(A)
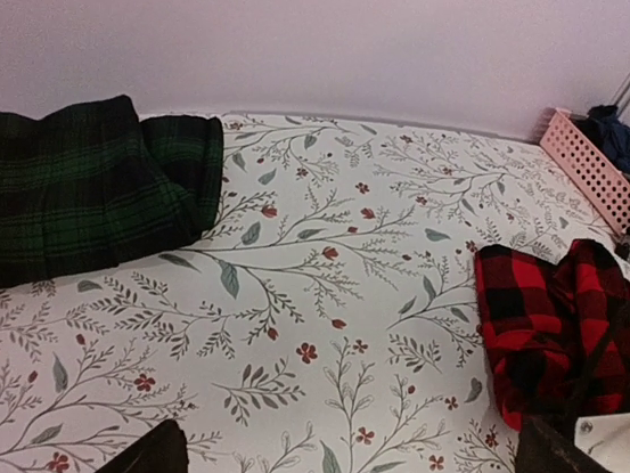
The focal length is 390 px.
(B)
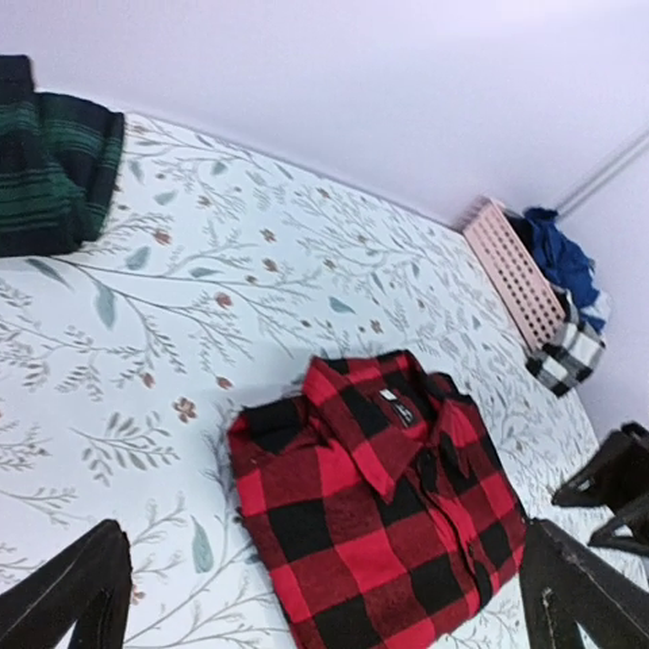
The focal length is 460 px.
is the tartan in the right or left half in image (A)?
left
